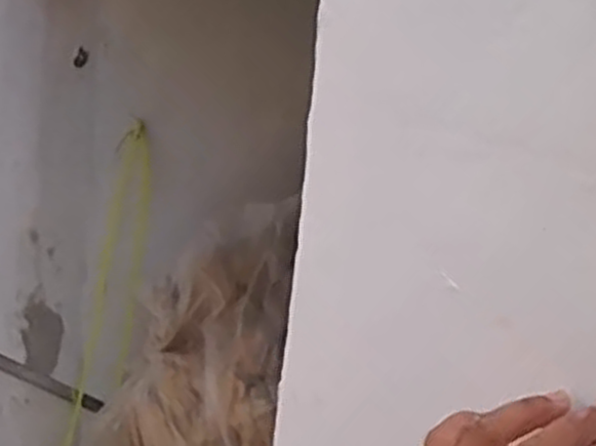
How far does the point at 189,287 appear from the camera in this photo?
6.860ft

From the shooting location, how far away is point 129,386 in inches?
84.47

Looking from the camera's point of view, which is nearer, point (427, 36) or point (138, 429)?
point (427, 36)

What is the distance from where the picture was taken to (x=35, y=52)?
200.0 centimetres

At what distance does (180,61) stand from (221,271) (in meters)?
0.55

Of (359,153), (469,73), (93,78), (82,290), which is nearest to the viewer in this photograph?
(469,73)

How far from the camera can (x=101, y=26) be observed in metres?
1.99

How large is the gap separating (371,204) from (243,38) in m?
1.59

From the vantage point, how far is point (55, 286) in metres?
2.22

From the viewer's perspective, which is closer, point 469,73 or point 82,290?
point 469,73

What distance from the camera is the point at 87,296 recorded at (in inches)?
88.06

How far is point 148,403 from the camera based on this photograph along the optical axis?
2.10 m

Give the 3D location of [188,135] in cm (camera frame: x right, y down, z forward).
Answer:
(-29.1, -23.3, 212.2)

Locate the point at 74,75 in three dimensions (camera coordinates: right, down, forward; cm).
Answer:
(-56.5, -37.5, 201.4)

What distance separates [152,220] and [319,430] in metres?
1.61

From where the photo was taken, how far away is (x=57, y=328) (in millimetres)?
2247

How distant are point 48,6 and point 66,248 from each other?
0.65 meters

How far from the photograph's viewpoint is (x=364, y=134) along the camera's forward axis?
1.705 feet

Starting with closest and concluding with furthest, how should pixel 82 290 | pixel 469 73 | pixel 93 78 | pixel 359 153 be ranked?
pixel 469 73 → pixel 359 153 → pixel 93 78 → pixel 82 290

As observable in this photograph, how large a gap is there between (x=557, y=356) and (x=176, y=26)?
1.75 metres

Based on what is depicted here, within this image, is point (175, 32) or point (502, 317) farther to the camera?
point (175, 32)

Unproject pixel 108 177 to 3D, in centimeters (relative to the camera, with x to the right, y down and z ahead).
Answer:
(-50.5, -12.2, 214.0)

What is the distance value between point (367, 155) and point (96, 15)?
1.62m
